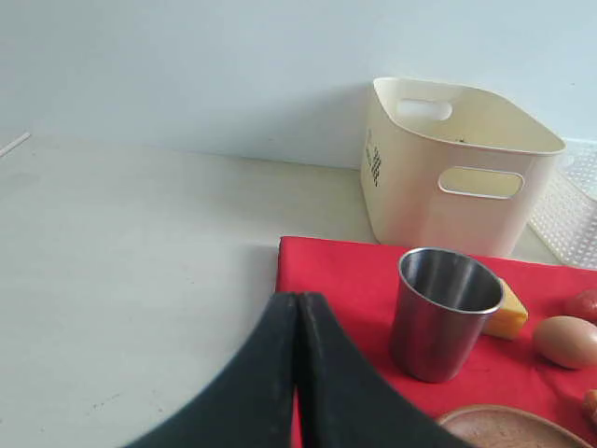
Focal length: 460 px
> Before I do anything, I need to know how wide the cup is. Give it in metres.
0.06 metres.
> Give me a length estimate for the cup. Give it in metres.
0.10 metres.
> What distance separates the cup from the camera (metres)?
0.31 metres.
